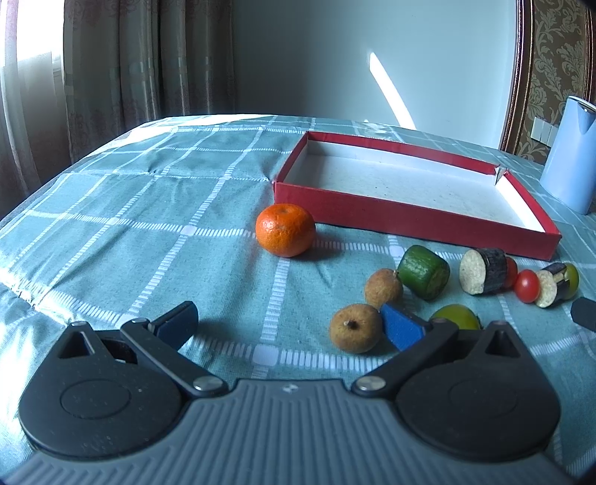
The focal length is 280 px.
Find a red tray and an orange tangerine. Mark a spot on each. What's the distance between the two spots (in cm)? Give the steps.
Red tray: pixel (409, 218), depth ≈ 22.0 cm
Orange tangerine: pixel (286, 235), depth ≈ 19.4 cm
Gap in the image plane ≈ 10.5 cm
Depth gap = 22.0 - 19.4 = 2.6 cm
Straight-line distance = sqrt(gap in the image plane^2 + depth gap^2) = sqrt(10.5^2 + 2.6^2) = 10.8 cm
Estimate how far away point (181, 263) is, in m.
0.198
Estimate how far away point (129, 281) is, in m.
0.178
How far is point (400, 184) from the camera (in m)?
0.320
